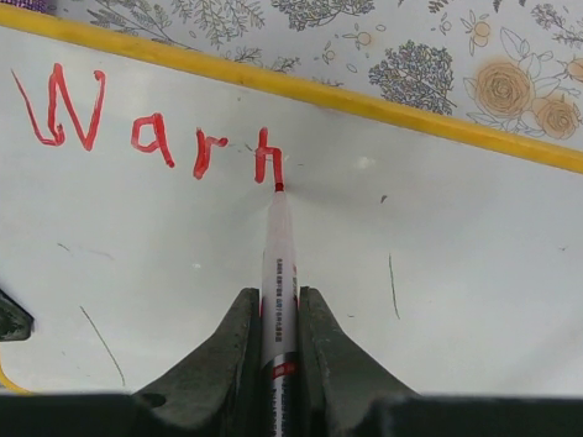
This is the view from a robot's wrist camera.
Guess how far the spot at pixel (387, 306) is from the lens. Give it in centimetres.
21.4 centimeters.
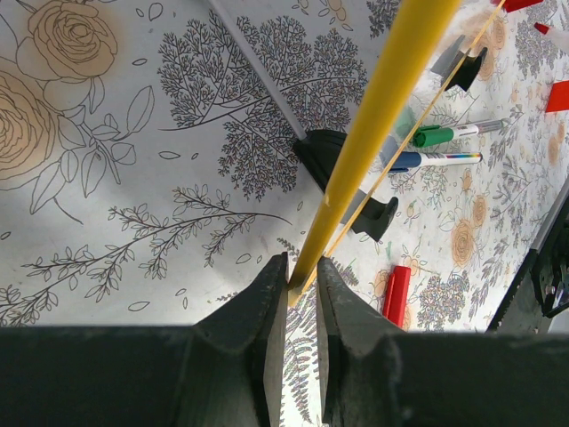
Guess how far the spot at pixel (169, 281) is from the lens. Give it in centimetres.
16.4 centimeters.
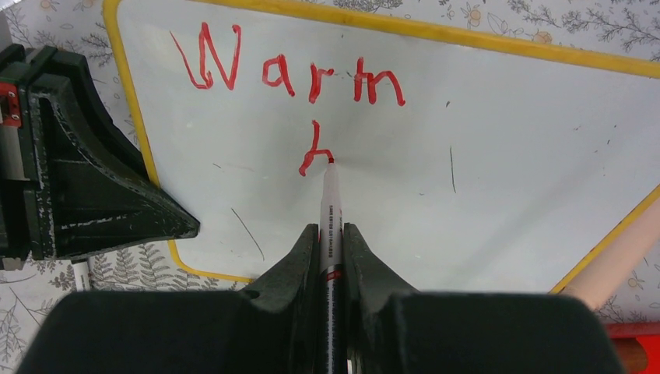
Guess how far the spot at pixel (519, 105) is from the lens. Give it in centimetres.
16.4 centimeters.
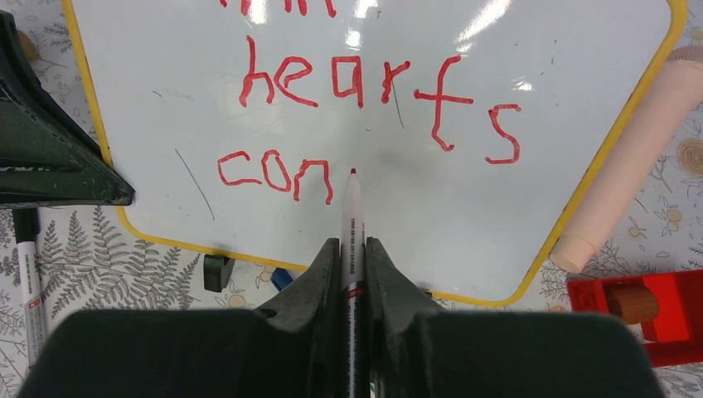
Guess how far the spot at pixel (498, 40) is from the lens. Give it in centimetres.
17.2 centimeters.
